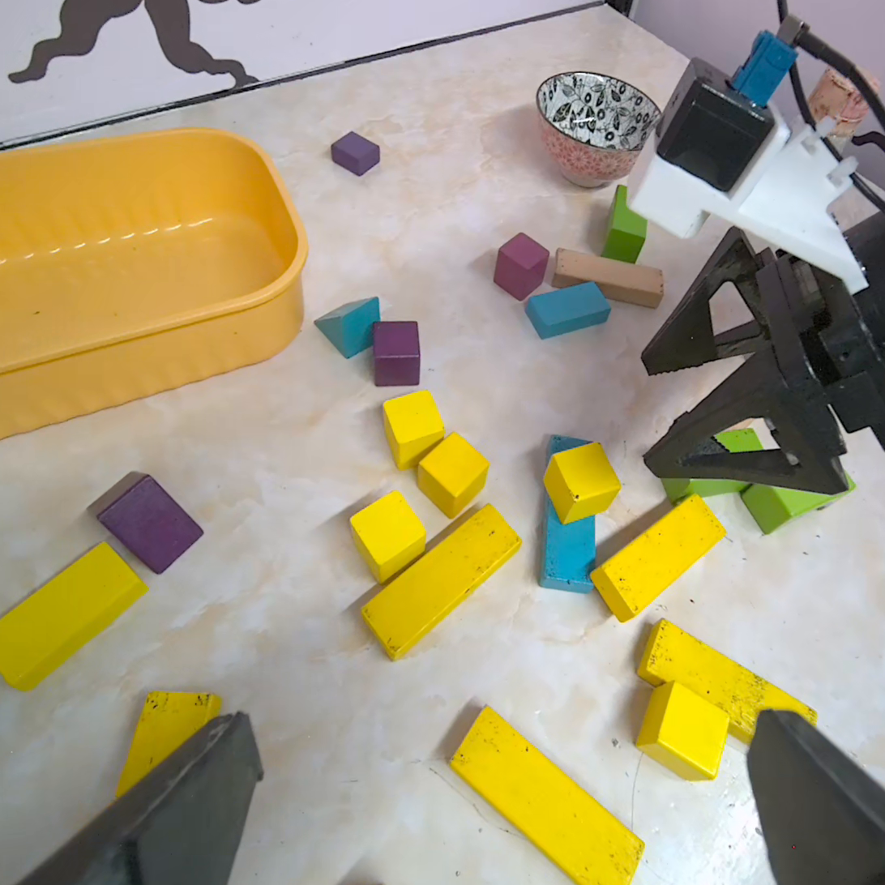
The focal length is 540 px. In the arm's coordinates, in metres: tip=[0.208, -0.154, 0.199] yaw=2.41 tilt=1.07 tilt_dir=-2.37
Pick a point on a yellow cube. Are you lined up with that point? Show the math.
Yellow cube: at (684, 731)
Spot straight below the gripper: (448, 800)
Error right in the picture ≈ 0.110 m
Error up in the picture ≈ 0.025 m
Picture right, in the arm's axes = (cos(yaw), sin(yaw)) = (cos(2.41), sin(2.41)) = (-0.744, 0.668)
Picture up, in the arm's axes = (-sin(yaw), cos(yaw)) = (-0.668, -0.744)
Move = error right × picture right + error up × picture up = 0.110 × (-0.744, 0.668) + 0.025 × (-0.668, -0.744) = (-0.099, 0.055) m
New position = tip + move = (0.208, -0.154) + (-0.099, 0.055) = (0.109, -0.099) m
Length of the move = √((-0.099)² + 0.055²) = 0.113 m
Lined up (within 0.02 m)? 0.113 ≥ 0.02, so no
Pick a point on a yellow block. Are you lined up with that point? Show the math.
Yellow block: at (566, 822)
Spot straight below the gripper: (448, 800)
Error right in the picture ≈ 0.053 m
Error up in the picture ≈ -0.008 m
Picture right, in the arm's axes = (cos(yaw), sin(yaw)) = (cos(2.41), sin(2.41)) = (-0.744, 0.668)
Picture up, in the arm's axes = (-sin(yaw), cos(yaw)) = (-0.668, -0.744)
Move = error right × picture right + error up × picture up = 0.053 × (-0.744, 0.668) + (-0.008) × (-0.668, -0.744) = (-0.034, 0.041) m
New position = tip + move = (0.208, -0.154) + (-0.034, 0.041) = (0.174, -0.113) m
Length of the move = √((-0.034)² + 0.041²) = 0.053 m
Lined up (within 0.02 m)? 0.053 ≥ 0.02, so no
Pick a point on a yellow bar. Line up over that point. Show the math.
Yellow bar: at (425, 592)
Spot straight below the gripper: (448, 800)
Error right in the picture ≈ -0.017 m
Error up in the picture ≈ 0.087 m
Picture right, in the arm's axes = (cos(yaw), sin(yaw)) = (cos(2.41), sin(2.41)) = (-0.744, 0.668)
Picture up, in the arm's axes = (-sin(yaw), cos(yaw)) = (-0.668, -0.744)
Move = error right × picture right + error up × picture up = -0.017 × (-0.744, 0.668) + 0.087 × (-0.668, -0.744) = (-0.045, -0.076) m
New position = tip + move = (0.208, -0.154) + (-0.045, -0.076) = (0.163, -0.230) m
Length of the move = √((-0.045)² + (-0.076)²) = 0.088 m
Lined up before the move (within 0.02 m)? 0.088 ≥ 0.02, so no
